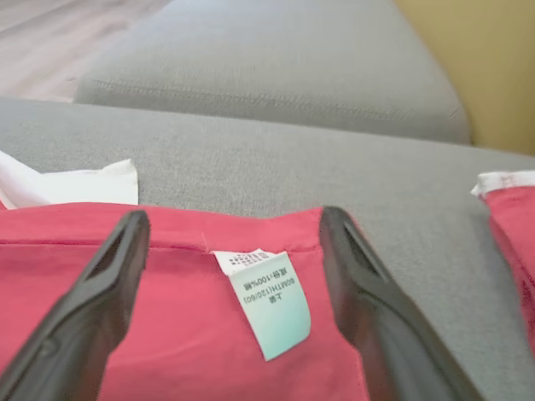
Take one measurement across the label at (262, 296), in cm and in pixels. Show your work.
Real size: about 2.5 cm
Edges: (241, 307), (298, 279)
Size in the image = sqrt((298 - 241)^2 + (307 - 279)^2) = 64 px
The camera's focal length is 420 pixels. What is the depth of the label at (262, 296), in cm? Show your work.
Depth = focal length * real size / size in the image = 420 * 2.5 / 64 = 16.4 cm
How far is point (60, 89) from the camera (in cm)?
134.5
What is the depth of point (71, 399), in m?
0.065
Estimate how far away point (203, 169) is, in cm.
30.2
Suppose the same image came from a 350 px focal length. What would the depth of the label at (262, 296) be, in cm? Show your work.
Depth = focal length * real size / size in the image = 350 * 2.5 / 64 = 13.7 cm
